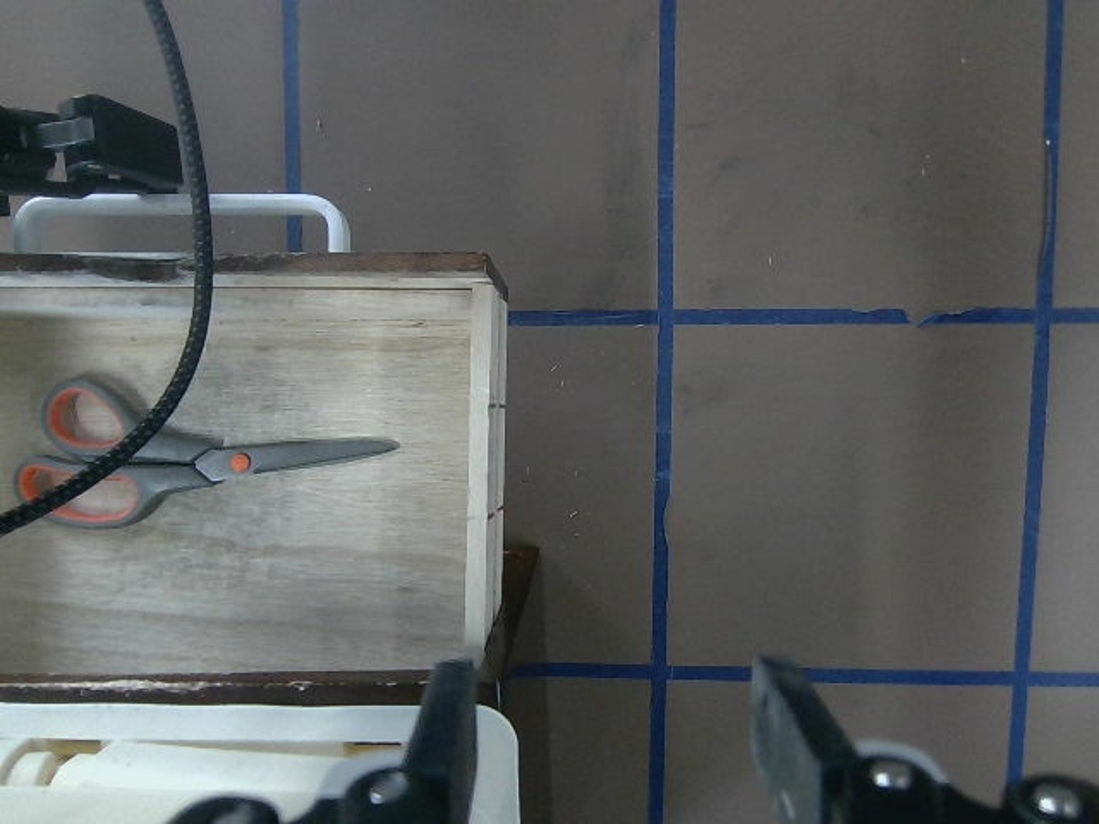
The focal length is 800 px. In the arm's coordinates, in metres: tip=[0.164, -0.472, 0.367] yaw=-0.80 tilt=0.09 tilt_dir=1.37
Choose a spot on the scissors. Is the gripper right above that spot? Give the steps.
Scissors: at (86, 419)
Spot straight below the gripper: (606, 485)
Offset right in the picture ≈ -0.277 m
Offset up in the picture ≈ 0.055 m
Picture right, in the arm's axes = (cos(yaw), sin(yaw)) = (cos(-0.80), sin(-0.80)) = (0.697, -0.717)
Picture up, in the arm's axes = (-sin(yaw), cos(yaw)) = (0.717, 0.697)
Move = offset right × picture right + offset up × picture up = -0.277 × (0.697, -0.717) + 0.055 × (0.717, 0.697) = (-0.154, 0.237) m
Goal = tip + move = (0.164, -0.472) + (-0.154, 0.237) = (0.010, -0.235) m
Distance to move = √((-0.154)² + 0.237²) = 0.283 m
Lined up (within 0.02 m)? 0.283 ≥ 0.02, so no
